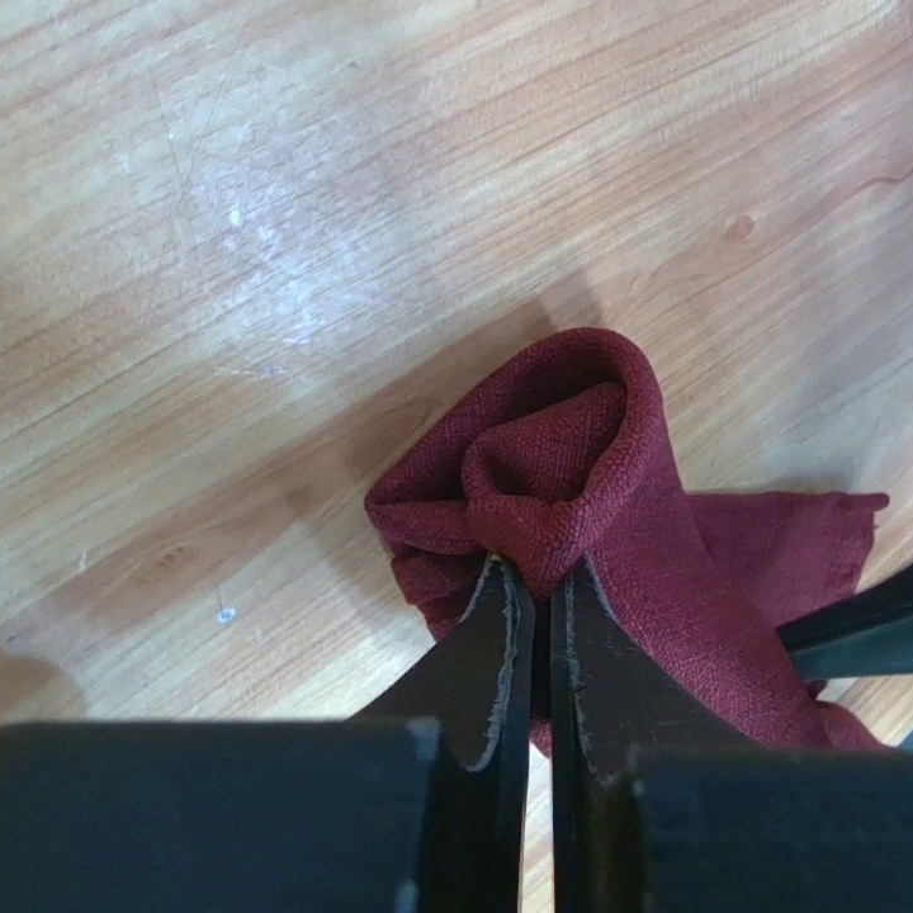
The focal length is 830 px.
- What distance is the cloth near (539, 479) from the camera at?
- 5.6 inches.
